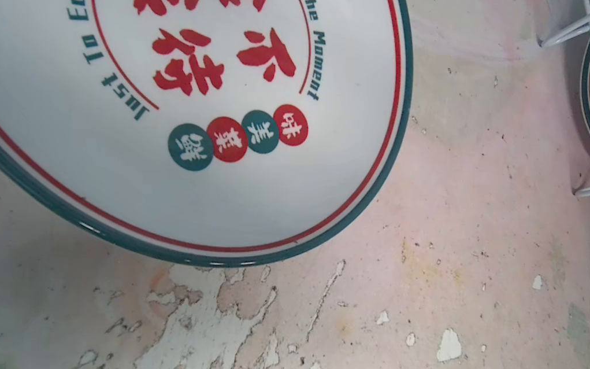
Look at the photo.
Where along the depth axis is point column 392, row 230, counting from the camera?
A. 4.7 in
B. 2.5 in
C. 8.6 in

C. 8.6 in

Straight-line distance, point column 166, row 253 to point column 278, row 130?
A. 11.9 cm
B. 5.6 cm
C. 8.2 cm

C. 8.2 cm

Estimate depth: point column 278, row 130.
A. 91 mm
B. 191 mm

B. 191 mm

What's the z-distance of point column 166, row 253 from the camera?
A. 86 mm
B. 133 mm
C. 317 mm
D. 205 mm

B. 133 mm

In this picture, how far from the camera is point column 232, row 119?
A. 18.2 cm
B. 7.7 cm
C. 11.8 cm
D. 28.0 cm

A. 18.2 cm

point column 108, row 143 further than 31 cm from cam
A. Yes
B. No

B. No

